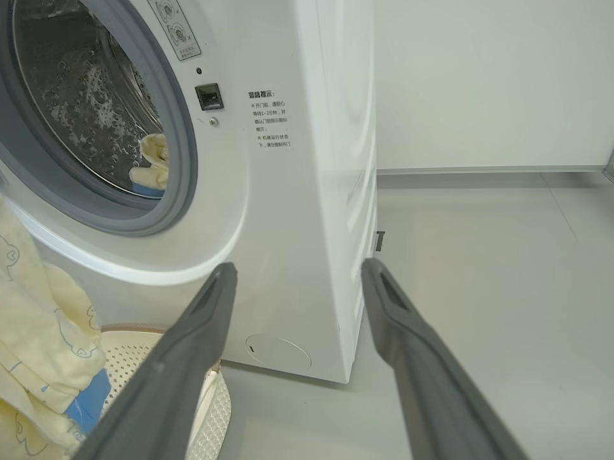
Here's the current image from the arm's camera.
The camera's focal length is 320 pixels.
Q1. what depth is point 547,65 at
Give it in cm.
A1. 62.7cm

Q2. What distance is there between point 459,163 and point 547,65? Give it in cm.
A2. 26.5cm

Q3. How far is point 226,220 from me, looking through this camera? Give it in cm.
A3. 35.4cm

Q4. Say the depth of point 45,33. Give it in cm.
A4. 46.8cm

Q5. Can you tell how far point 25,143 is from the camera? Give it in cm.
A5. 41.2cm

